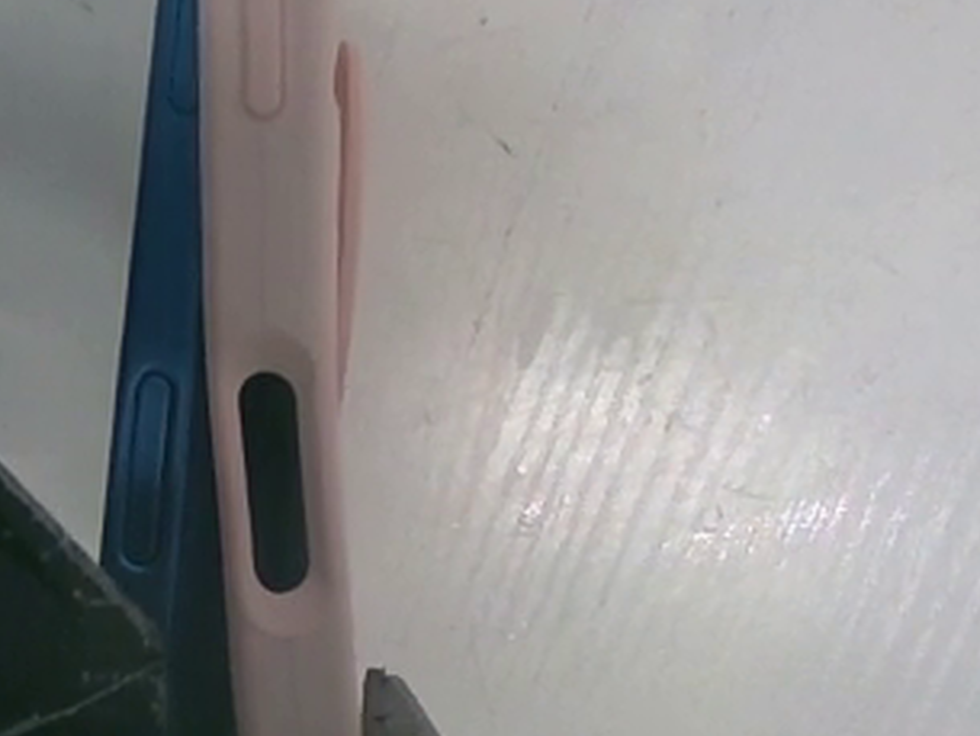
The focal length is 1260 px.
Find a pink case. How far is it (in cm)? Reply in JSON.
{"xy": [281, 107], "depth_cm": 10.8}
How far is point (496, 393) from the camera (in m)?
0.193
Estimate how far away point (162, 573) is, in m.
0.112
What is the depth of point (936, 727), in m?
0.202
